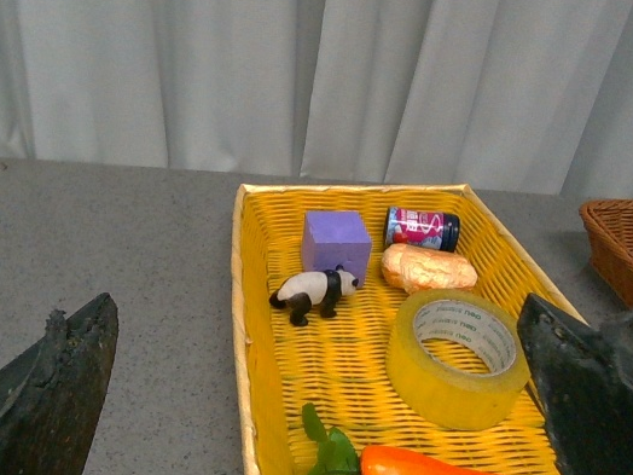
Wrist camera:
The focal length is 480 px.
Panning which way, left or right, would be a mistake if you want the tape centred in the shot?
Left.

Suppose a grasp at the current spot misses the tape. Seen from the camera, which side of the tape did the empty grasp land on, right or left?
Left.

